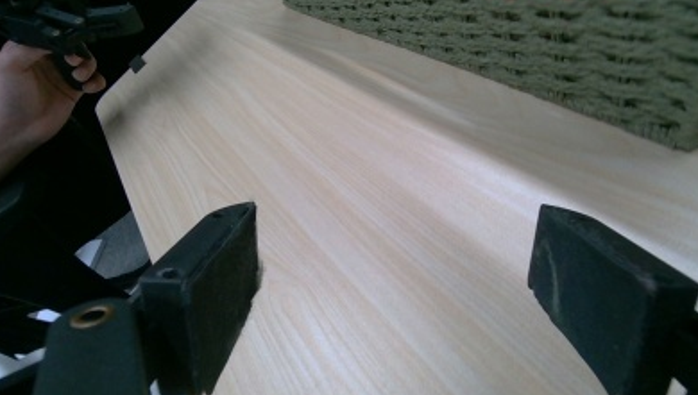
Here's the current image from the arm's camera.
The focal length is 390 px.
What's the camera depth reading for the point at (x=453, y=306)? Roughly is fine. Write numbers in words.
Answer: Seven inches.
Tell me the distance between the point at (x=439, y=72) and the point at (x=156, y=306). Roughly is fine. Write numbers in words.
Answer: Nine inches.
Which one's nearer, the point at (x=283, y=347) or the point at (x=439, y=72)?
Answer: The point at (x=283, y=347).
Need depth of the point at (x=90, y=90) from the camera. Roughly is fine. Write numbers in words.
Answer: Eighteen inches.
